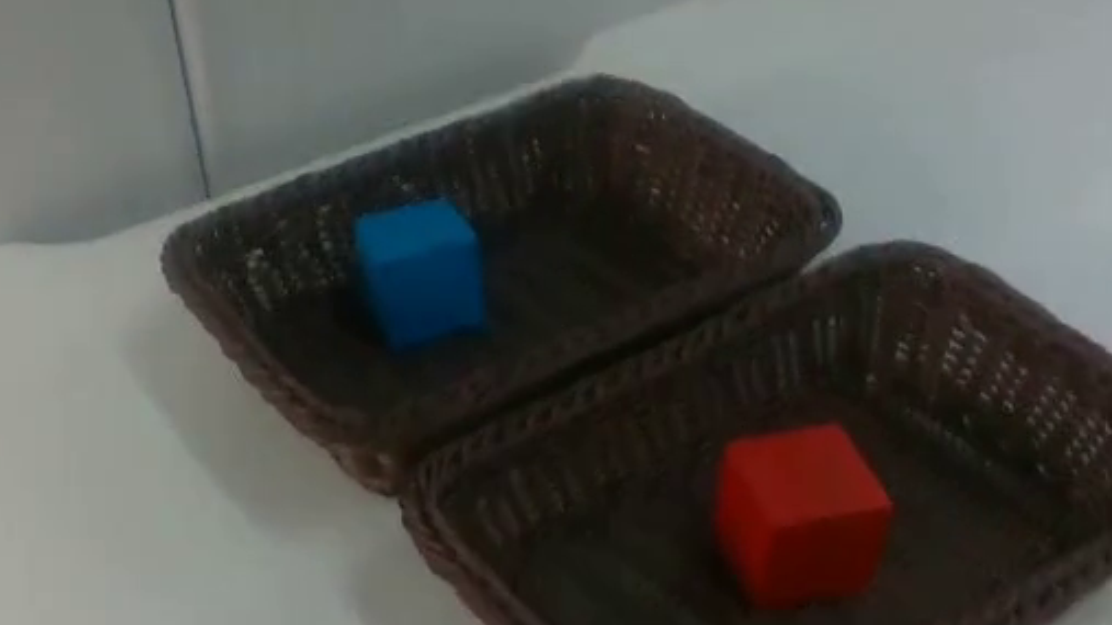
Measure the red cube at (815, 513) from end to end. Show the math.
True size: about 6.9 cm
Edges: (717, 533), (889, 499)
Size in pixels = sqrt((889 - 717)^2 + (533 - 499)^2) = 175 px
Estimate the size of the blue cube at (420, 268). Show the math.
True size: about 6.4 cm
Edges: (407, 208), (436, 336)
Size in pixels = sqrt((436 - 407)^2 + (336 - 208)^2) = 131 px
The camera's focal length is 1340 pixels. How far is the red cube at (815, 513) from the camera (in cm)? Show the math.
Depth = focal length * true size / size in pixels = 1340 * 6.9 / 175 = 52.8 cm
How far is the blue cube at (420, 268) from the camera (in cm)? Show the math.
Depth = focal length * true size / size in pixels = 1340 * 6.4 / 131 = 65.5 cm
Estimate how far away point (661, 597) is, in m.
0.542
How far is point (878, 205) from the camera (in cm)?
76.6
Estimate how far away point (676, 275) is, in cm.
69.4
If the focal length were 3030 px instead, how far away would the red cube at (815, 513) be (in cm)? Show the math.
Depth = focal length * true size / size in pixels = 3030 * 6.9 / 175 = 119.5 cm
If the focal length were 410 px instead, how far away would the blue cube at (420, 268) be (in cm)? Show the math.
Depth = focal length * true size / size in pixels = 410 * 6.4 / 131 = 20.0 cm
